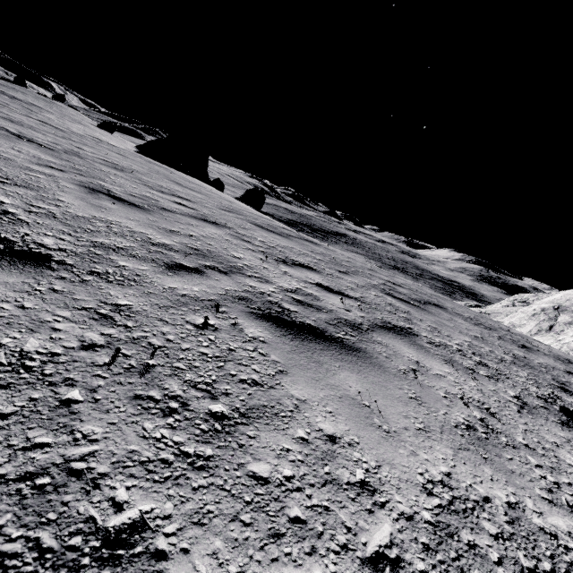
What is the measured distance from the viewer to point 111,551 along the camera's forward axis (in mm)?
826

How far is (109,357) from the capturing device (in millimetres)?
1499

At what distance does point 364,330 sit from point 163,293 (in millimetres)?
2211

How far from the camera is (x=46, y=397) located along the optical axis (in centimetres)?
117

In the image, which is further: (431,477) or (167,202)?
(167,202)

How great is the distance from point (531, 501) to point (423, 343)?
2202 millimetres

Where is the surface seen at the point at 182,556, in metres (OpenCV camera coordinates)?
(-0.32, 0.82, 0.87)

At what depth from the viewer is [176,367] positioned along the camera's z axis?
162cm

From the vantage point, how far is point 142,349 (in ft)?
5.41

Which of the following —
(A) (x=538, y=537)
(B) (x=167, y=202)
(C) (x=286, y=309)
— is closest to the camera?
(A) (x=538, y=537)

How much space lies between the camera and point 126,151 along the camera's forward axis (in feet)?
47.8

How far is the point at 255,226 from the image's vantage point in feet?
25.8

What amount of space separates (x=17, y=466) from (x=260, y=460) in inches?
33.7

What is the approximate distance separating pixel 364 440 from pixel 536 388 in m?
3.78

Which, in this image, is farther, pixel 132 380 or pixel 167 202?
pixel 167 202

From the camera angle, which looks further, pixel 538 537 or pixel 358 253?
pixel 358 253

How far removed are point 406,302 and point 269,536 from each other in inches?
228

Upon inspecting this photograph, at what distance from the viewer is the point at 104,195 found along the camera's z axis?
15.1 feet

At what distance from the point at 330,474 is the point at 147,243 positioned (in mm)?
2989

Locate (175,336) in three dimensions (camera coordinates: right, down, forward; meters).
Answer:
(-0.73, 0.33, 1.88)

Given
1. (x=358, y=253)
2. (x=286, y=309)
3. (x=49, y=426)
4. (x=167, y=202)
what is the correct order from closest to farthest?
(x=49, y=426), (x=286, y=309), (x=167, y=202), (x=358, y=253)

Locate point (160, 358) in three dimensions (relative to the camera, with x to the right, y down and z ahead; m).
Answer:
(-0.72, 0.41, 1.63)

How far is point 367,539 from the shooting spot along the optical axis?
113 cm
